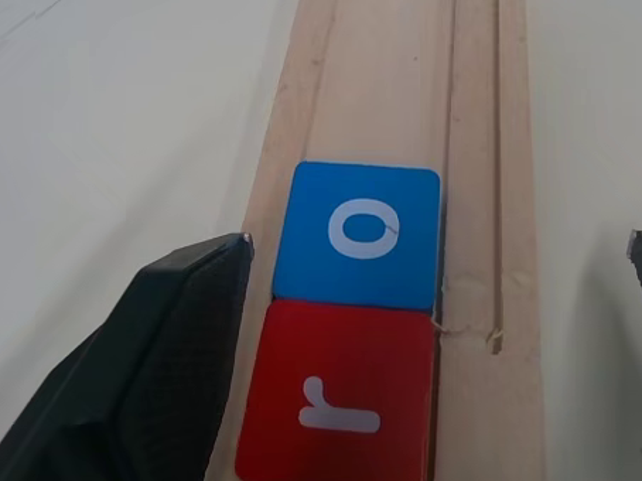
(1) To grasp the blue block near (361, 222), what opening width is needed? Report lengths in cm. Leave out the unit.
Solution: 2.7
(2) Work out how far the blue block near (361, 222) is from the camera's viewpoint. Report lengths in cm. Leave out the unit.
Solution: 9.9
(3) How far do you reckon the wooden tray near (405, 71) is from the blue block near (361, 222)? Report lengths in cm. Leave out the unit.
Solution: 4.4
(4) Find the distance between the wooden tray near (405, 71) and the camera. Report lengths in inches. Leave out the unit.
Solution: 5.0
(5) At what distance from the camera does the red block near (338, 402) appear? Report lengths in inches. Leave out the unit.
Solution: 3.3
